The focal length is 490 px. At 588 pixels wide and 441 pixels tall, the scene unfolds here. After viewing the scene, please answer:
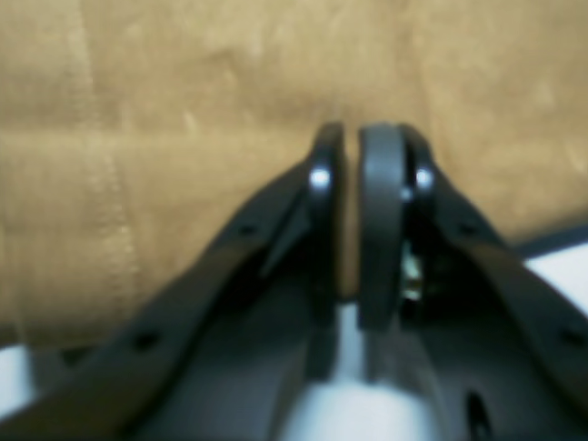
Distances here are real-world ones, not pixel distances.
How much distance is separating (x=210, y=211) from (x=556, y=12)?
116mm

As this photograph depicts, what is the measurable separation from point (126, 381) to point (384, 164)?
0.185ft

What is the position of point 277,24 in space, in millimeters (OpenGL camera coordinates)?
(-4, 52, -129)

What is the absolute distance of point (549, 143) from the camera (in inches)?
4.96

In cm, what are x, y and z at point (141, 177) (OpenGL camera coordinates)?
(-3.4, 1.0, -11.8)

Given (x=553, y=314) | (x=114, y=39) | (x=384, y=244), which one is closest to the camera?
(x=553, y=314)

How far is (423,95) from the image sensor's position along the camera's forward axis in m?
0.128

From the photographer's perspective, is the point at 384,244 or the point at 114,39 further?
the point at 114,39

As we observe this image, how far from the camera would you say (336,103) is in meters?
0.126

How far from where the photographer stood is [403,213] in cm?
9.2

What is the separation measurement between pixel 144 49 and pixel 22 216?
48mm

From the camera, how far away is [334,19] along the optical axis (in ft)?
0.426

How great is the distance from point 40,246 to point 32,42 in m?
0.051

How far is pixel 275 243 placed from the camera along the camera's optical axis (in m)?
0.086

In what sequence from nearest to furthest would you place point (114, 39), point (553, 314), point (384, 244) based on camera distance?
point (553, 314) → point (384, 244) → point (114, 39)

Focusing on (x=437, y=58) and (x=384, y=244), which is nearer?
(x=384, y=244)

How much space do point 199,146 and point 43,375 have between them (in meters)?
0.069

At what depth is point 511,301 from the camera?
0.065 m

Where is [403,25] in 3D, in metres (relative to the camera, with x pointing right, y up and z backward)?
(0.030, 0.054, -0.131)

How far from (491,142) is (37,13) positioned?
12.0 centimetres

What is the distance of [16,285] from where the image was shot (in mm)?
113

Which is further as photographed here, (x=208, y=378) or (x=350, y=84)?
(x=350, y=84)

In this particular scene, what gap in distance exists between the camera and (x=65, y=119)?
122 mm
